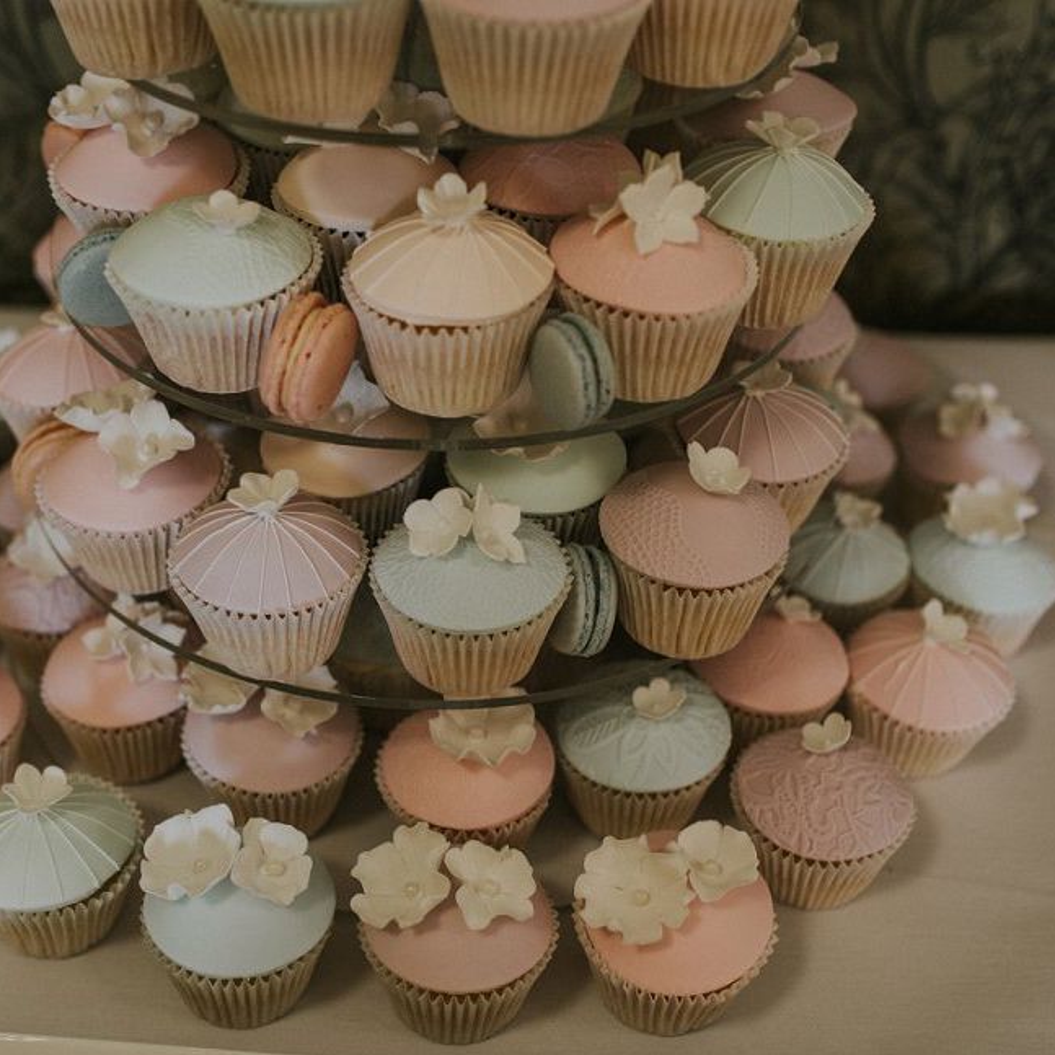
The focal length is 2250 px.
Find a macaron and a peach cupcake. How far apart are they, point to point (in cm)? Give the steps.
Macaron: at (307, 357), depth ~ 73.4 cm
Peach cupcake: at (452, 931), depth ~ 78.1 cm
Gap in the image plane ~ 20.1 cm
Depth gap = 78.1 - 73.4 = 4.7 cm
Distance = sqrt(gap in the image plane**2 + depth gap**2) = sqrt(20.1**2 + 4.7**2) = 20.6 cm
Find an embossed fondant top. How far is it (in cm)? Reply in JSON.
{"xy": [822, 796], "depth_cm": 83.7}
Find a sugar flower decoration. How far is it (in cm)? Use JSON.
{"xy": [485, 731], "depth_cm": 81.8}
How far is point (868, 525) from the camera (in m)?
0.942
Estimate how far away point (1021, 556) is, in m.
0.948
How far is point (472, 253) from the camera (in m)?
0.730
